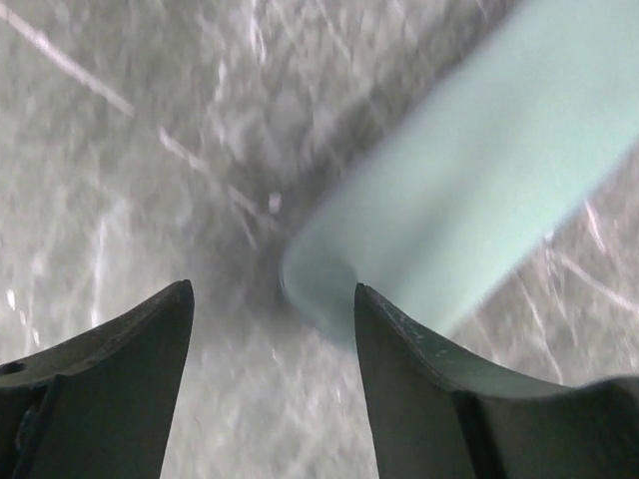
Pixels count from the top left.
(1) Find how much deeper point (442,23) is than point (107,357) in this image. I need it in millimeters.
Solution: about 138mm
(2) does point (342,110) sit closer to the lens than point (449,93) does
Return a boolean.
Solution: false
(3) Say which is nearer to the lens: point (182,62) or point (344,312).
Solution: point (344,312)
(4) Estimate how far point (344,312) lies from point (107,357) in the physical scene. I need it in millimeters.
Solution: about 97mm
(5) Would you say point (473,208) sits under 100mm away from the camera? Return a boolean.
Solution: false
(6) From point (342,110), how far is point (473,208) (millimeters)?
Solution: about 83mm
